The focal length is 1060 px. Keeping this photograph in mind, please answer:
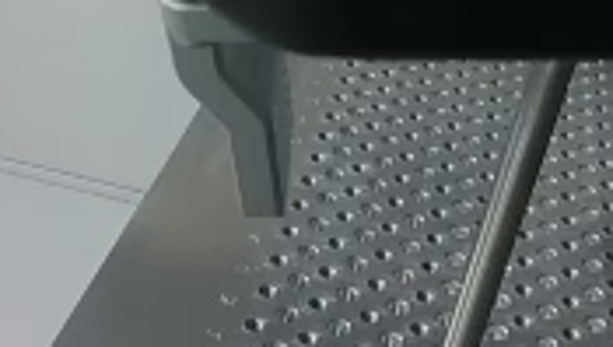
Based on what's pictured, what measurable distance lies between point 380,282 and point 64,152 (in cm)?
114.3

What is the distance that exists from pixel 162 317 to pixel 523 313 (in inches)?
5.60

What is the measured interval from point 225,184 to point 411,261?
3.46 inches

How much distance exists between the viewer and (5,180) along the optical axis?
1.54 metres

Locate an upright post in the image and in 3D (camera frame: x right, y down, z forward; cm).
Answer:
(488,264), at (5.4, 2.7, 31.5)

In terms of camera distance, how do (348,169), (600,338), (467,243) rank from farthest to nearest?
(348,169), (467,243), (600,338)

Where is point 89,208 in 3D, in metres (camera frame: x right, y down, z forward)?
(-0.302, 0.048, 1.520)

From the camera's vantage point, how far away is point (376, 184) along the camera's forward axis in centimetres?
48.6

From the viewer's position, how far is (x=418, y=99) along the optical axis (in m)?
0.56

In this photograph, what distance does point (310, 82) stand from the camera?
550 millimetres

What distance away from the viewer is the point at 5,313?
1334 millimetres

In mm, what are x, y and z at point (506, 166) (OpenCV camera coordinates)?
(57, -2, 300)

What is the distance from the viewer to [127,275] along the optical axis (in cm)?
40.6

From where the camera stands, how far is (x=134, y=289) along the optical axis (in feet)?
1.31

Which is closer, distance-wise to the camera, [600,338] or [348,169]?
[600,338]

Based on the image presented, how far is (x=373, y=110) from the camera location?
53.8 centimetres

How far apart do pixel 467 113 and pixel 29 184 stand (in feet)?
3.61
